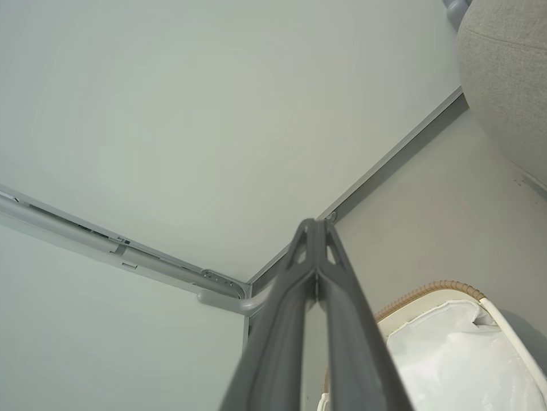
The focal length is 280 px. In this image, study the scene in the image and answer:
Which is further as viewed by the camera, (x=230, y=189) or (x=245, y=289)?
(x=245, y=289)

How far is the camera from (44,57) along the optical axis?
515 mm

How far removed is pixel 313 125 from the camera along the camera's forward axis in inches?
24.10

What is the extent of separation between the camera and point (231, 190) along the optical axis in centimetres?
71.6

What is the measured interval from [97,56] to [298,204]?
51.3cm

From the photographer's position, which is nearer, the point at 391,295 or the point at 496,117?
the point at 496,117

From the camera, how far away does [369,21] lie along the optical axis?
1.598ft

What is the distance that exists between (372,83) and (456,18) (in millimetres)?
181

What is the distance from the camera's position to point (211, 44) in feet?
1.71

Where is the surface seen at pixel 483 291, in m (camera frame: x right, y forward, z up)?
(0.326, 0.395, -0.134)

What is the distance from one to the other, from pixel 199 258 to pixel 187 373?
30.8 cm

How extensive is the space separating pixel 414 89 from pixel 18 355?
896 mm

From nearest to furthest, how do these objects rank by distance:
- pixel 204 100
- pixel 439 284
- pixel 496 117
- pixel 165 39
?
pixel 496 117
pixel 439 284
pixel 165 39
pixel 204 100

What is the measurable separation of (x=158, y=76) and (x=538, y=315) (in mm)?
729

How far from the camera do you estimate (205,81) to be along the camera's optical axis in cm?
56.0

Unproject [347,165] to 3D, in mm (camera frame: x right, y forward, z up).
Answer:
(184, 670, 99)

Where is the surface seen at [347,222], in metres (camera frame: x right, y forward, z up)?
(0.208, 0.768, -0.048)

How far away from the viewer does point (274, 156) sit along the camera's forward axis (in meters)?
0.66

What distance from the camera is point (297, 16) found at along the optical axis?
49.0 cm

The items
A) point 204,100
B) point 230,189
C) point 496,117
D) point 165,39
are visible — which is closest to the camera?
point 496,117

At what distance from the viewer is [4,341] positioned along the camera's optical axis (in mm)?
510

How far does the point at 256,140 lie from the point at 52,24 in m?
0.40

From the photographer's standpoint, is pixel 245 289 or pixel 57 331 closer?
pixel 57 331
